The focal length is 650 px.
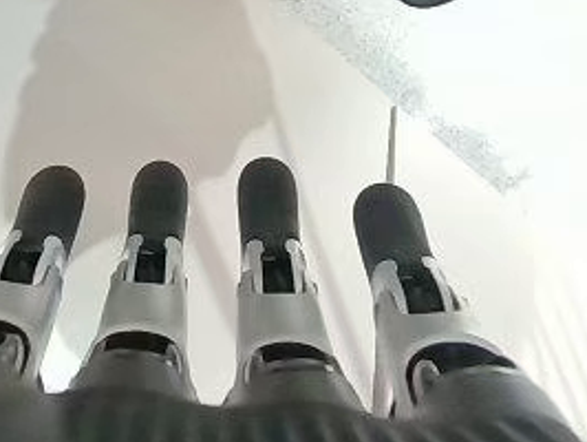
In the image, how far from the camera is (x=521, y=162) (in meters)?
0.581

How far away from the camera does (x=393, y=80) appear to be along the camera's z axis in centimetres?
56.6

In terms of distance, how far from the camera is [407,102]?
571 mm

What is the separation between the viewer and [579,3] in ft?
1.750
